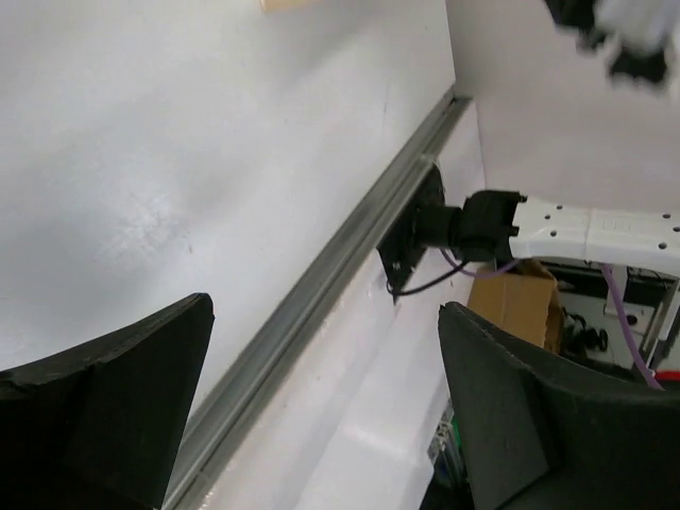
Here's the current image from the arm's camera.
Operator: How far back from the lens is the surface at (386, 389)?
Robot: approx. 62.8 centimetres
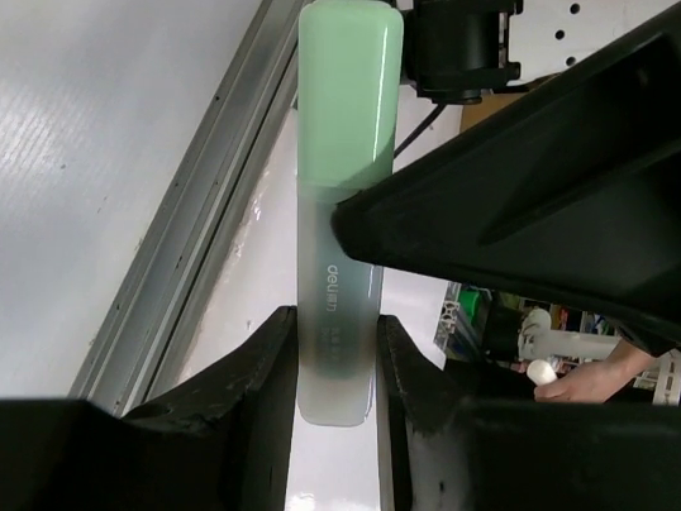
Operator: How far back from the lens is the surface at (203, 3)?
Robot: approx. 31.5 centimetres
